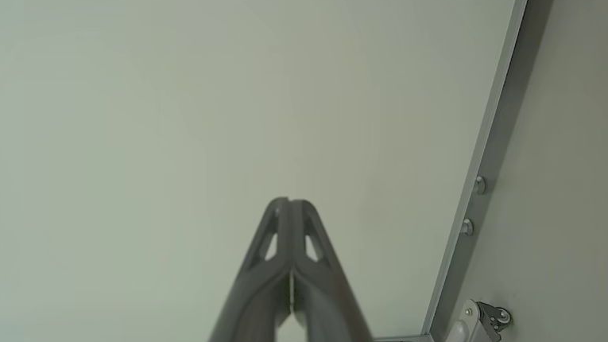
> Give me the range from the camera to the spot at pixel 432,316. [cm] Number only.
90.9
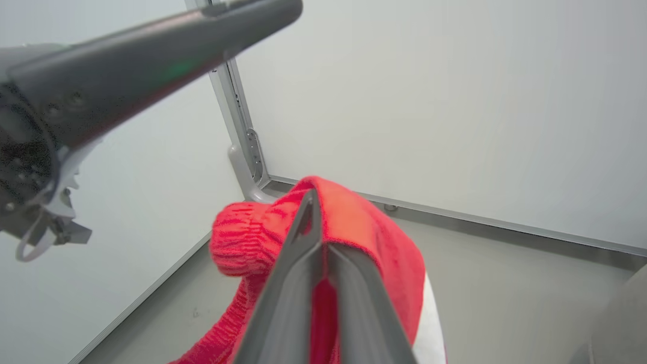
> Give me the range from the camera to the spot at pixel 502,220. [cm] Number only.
64.9
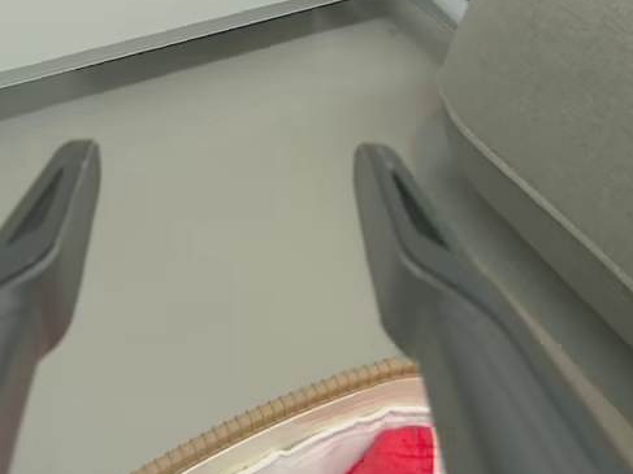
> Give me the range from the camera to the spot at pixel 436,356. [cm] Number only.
8.2
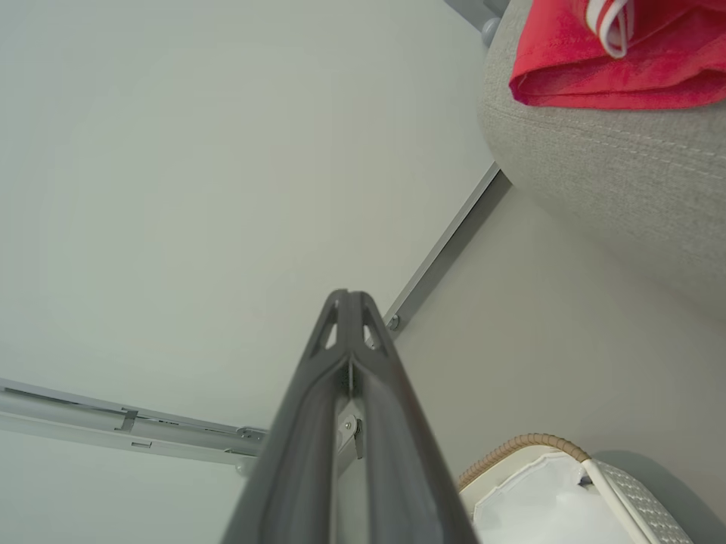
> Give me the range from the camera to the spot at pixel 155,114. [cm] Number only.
50.6
